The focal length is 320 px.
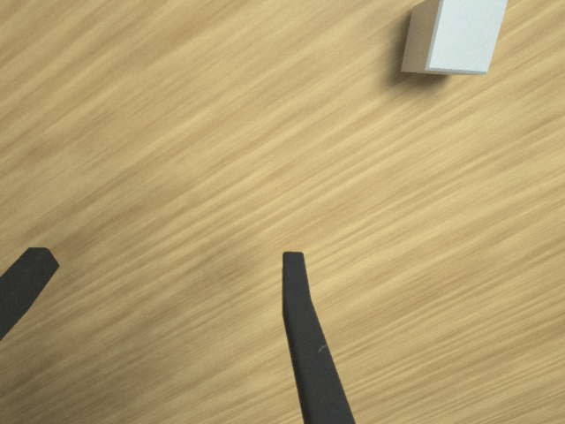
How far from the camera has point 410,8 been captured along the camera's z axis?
17.2cm

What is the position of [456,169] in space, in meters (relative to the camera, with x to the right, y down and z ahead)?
(0.115, -0.028, 0.209)

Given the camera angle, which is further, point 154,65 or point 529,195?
point 529,195

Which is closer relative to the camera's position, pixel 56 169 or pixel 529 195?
pixel 56 169

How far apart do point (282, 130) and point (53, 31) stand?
13.1 centimetres

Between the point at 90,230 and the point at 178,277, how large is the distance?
66mm

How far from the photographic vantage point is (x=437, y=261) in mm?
237

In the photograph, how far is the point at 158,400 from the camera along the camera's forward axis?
0.276 metres

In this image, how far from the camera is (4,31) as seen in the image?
16.5cm

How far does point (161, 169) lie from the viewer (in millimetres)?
198

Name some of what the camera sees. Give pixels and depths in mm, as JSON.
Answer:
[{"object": "cube", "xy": [453, 36], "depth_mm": 149}]

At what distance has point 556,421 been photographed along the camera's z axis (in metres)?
0.321

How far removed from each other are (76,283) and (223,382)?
5.66 inches

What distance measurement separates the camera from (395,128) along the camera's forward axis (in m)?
0.197

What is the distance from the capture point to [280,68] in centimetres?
18.0

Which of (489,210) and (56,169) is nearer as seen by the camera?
(56,169)

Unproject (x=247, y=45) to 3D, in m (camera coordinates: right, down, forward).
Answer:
(-0.019, -0.092, 0.174)

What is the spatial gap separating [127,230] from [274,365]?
162mm
